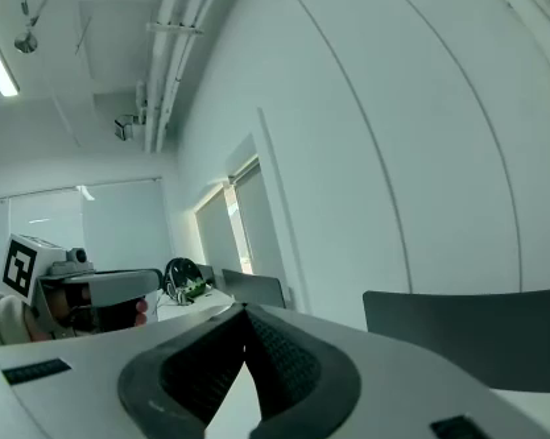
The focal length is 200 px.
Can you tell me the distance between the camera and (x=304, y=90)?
71.5 centimetres

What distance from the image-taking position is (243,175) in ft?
5.06

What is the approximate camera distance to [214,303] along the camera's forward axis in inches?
56.36

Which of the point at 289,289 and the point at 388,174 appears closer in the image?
the point at 388,174

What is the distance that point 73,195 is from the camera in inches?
72.42

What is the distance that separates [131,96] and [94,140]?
89.9cm

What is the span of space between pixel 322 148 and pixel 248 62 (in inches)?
29.50

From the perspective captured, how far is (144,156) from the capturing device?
2498mm

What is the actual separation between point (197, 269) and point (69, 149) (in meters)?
2.58

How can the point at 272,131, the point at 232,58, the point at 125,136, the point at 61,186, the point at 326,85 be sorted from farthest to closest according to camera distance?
the point at 125,136 → the point at 61,186 → the point at 232,58 → the point at 272,131 → the point at 326,85

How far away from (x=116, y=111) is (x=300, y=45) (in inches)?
119.28

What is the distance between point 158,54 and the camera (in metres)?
1.12

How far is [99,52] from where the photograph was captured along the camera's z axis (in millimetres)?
1306

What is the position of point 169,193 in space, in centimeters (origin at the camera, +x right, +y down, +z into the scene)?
(-154.0, -38.2, 264.3)

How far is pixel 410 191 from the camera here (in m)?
0.51

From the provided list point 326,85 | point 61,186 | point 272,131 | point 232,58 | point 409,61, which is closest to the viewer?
point 409,61

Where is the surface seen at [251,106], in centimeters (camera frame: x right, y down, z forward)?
(-12.0, -63.3, 100.7)

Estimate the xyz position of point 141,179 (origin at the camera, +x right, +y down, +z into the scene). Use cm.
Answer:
(-190.3, -56.4, 243.8)

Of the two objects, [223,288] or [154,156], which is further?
[154,156]

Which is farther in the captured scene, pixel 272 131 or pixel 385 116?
pixel 272 131

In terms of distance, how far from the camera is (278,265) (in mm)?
1334

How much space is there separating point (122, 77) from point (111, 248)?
2329 millimetres

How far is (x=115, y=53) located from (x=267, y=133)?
239.4 centimetres
